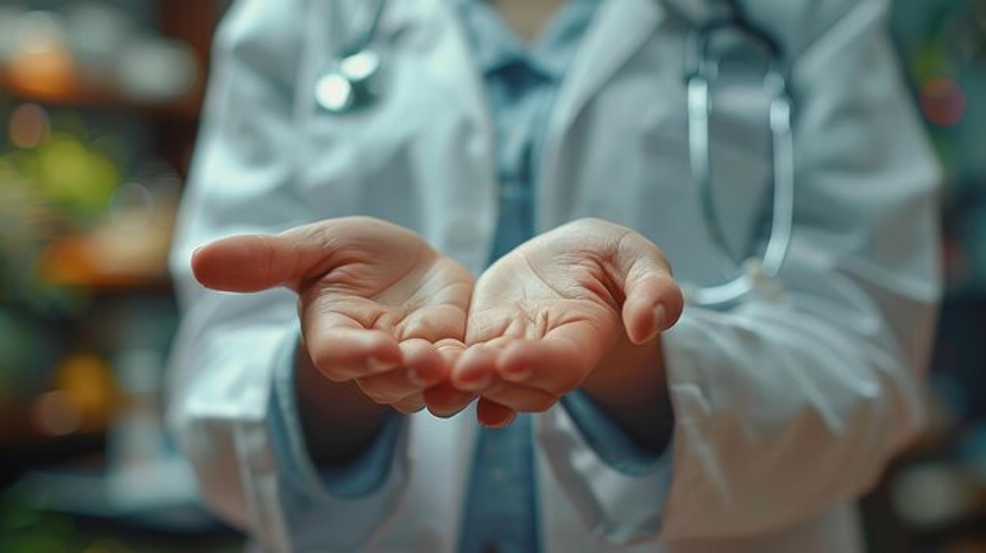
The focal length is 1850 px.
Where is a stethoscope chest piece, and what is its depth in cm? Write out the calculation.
Location: (348, 82)
Edge pixels: (322, 107), (378, 54)
Span in the image = √((378 - 322)² + (107 - 54)²) = 77 px
Physical span ≈ 4.8 cm
Distance = focal length × physical span / span in the image = 1850 × 4.8 / 77 = 115.3 cm
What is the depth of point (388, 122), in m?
1.14
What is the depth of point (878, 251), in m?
1.14
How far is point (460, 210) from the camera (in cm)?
110.3
